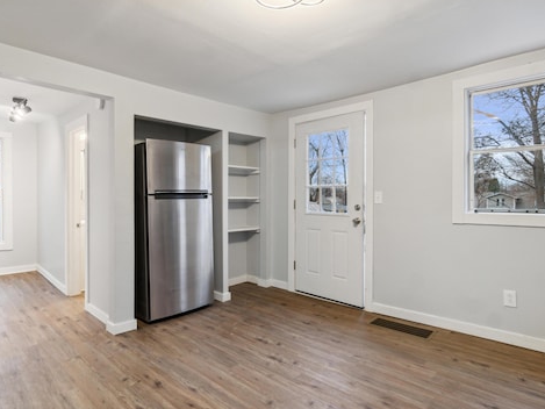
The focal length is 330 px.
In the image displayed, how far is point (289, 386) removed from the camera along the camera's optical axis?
2.18 meters

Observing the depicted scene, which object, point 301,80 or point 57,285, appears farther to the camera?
point 57,285

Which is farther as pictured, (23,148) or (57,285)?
(23,148)

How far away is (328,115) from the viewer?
3.85m

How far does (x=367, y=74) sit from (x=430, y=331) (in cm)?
237

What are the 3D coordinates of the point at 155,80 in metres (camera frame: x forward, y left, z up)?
(3.15, 1.10, 1.17)

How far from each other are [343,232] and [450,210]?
44.6 inches

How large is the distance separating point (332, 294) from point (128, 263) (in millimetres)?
2218

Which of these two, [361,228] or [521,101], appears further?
[361,228]

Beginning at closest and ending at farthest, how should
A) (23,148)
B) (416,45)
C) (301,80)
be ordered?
(416,45) → (301,80) → (23,148)

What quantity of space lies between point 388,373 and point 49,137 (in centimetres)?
520

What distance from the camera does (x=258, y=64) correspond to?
278 cm

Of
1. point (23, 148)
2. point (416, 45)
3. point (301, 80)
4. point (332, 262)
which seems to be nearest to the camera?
point (416, 45)

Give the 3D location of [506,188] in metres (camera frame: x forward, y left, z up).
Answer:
(2.83, -1.98, 0.13)

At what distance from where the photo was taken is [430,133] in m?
3.11

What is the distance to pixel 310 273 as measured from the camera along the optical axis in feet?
13.4

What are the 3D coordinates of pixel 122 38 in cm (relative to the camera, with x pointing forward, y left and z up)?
(230, 103, 114)

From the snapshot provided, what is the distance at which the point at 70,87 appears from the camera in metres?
2.74

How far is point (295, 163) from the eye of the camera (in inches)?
166

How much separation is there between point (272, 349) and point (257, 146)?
2.75 m

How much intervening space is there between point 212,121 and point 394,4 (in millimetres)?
2389

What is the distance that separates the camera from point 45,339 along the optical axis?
9.46ft

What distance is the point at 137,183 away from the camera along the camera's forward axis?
3315 mm
